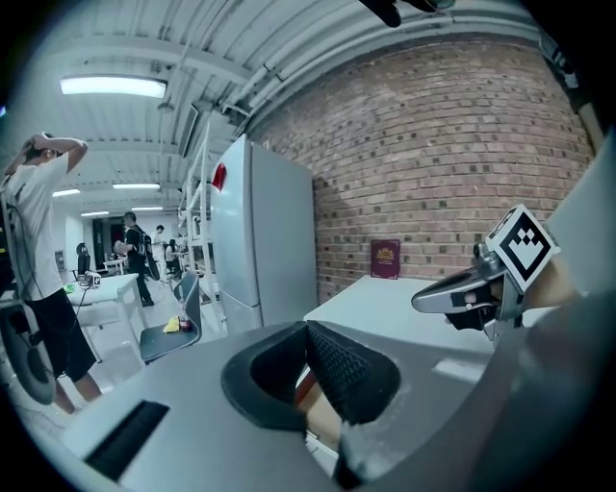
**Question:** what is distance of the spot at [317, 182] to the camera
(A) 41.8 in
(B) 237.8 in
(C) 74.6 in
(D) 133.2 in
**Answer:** A

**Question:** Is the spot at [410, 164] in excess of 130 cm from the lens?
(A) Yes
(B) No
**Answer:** B

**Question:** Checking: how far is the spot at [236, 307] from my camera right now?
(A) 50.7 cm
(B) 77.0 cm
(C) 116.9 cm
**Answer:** B

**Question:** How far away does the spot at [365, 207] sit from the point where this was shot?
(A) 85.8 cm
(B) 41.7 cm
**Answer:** A

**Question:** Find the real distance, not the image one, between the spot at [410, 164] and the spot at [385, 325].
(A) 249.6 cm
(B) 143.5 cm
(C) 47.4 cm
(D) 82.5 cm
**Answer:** D

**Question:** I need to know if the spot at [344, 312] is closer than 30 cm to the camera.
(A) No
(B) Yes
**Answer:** A

